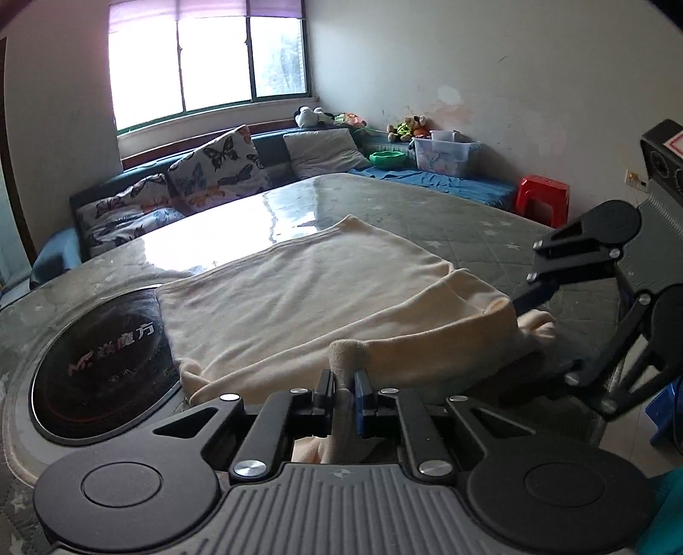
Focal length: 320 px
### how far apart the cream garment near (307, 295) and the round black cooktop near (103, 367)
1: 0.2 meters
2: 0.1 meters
1: 0.2 meters

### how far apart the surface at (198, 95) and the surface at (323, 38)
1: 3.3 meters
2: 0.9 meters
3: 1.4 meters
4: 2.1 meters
3: 1.4 meters

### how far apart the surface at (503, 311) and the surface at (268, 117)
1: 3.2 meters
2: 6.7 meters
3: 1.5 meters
1: 3.2 meters

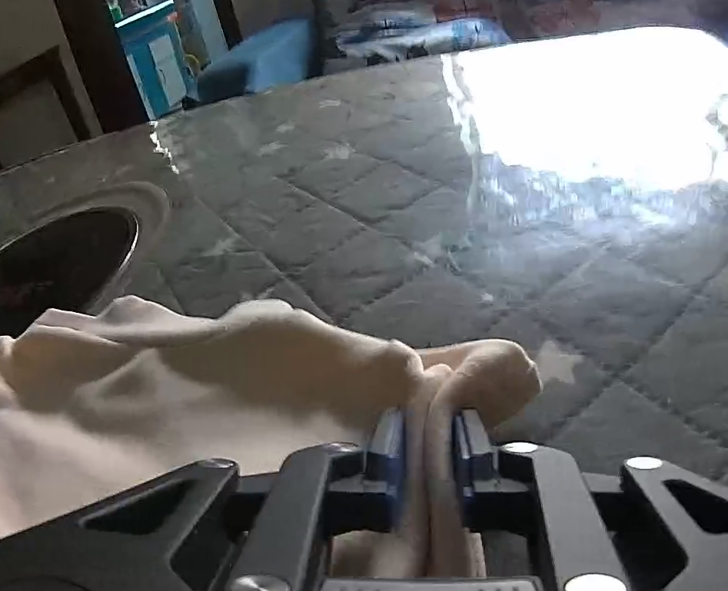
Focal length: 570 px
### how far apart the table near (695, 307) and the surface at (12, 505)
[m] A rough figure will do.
0.3 meters

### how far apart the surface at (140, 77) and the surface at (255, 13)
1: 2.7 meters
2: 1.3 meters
2: 1.3 meters

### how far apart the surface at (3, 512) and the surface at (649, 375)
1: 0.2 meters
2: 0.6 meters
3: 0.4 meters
1: 0.2 meters

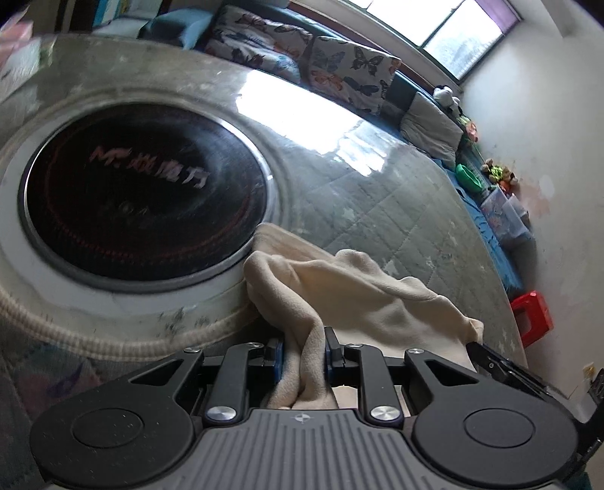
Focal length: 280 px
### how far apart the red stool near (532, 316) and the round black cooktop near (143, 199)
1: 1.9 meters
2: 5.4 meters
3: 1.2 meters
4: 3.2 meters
1: 1.9 meters

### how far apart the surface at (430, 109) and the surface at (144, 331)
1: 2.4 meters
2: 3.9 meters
1: 2.4 meters

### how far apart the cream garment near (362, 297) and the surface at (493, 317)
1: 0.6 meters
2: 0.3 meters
2: 0.3 meters

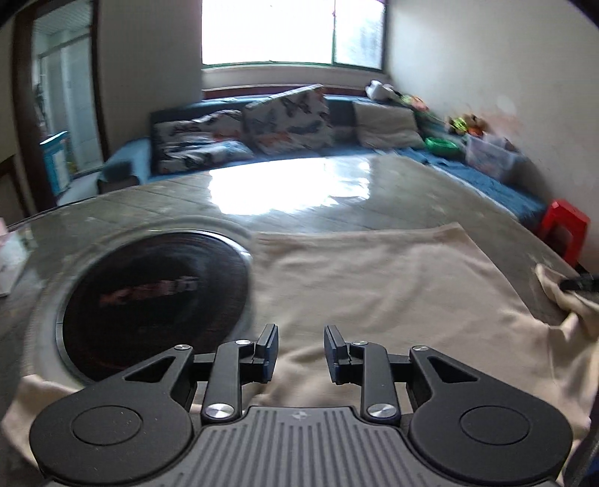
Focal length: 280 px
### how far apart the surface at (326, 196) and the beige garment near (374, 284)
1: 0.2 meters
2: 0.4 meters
1: 0.2 meters

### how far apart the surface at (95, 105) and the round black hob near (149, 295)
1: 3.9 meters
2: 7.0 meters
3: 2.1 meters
3: 2.1 meters

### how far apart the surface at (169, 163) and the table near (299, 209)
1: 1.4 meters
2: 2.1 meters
1: 1.4 meters

